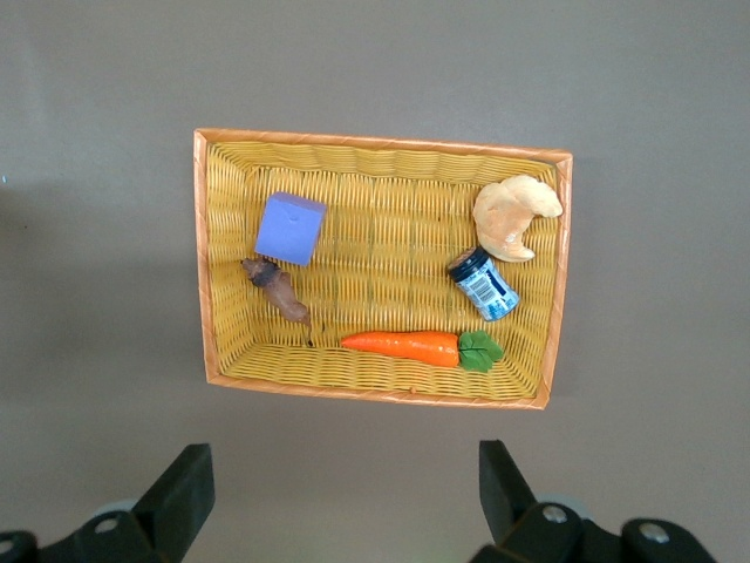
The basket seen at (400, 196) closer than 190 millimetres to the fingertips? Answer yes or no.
No
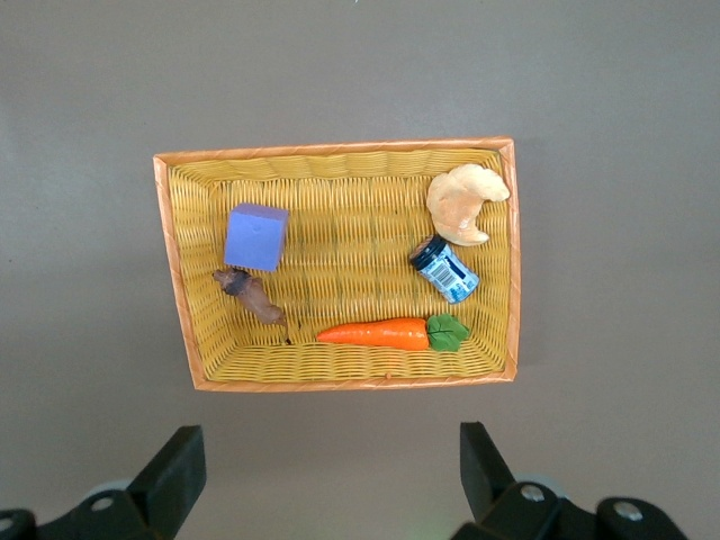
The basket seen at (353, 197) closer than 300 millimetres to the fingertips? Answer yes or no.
No
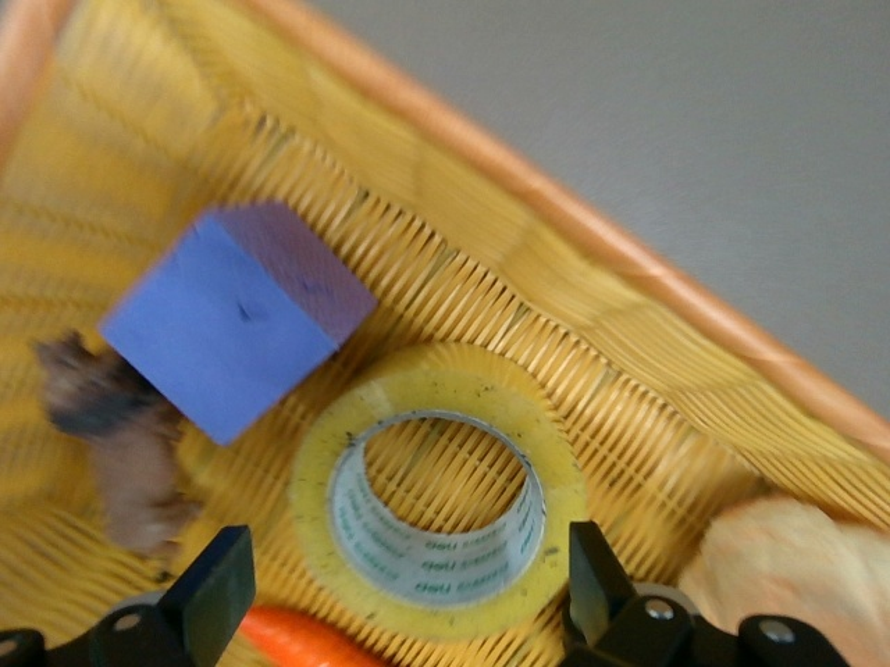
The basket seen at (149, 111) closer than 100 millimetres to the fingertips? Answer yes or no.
No
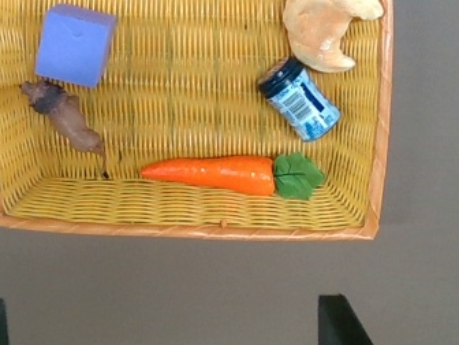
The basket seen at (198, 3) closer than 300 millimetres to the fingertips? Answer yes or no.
No
